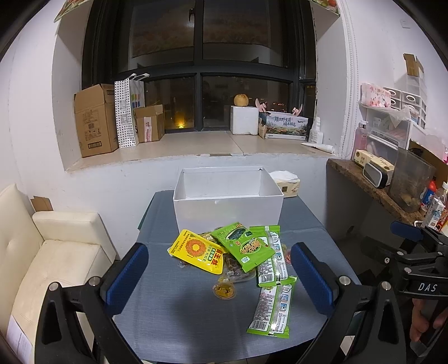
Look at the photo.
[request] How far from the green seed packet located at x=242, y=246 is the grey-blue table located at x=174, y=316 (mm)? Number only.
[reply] 210
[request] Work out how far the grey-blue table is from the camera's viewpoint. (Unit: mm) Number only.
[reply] 266
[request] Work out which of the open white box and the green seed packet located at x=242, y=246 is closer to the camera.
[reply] green seed packet
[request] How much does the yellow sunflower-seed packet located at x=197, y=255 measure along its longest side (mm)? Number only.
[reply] 125
